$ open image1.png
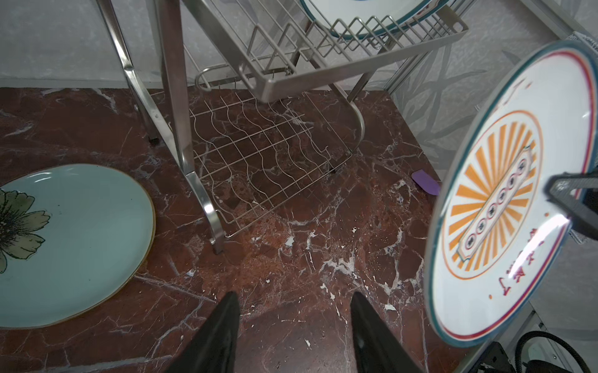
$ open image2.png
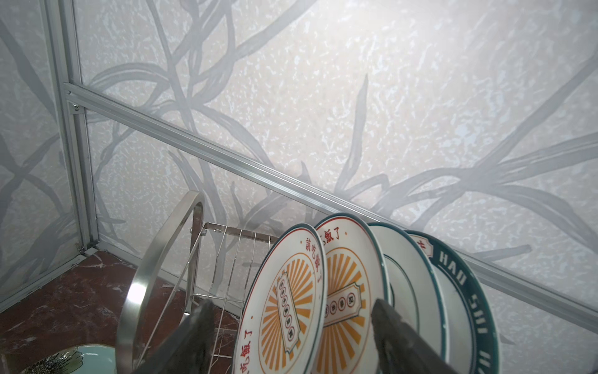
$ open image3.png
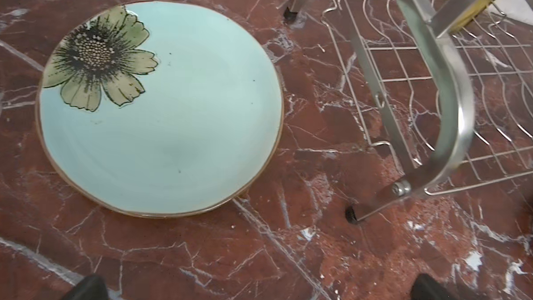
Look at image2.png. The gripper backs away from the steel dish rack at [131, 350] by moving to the right.
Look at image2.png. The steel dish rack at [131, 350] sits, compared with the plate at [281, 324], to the left in the photo.
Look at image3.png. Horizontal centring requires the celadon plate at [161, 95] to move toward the right.
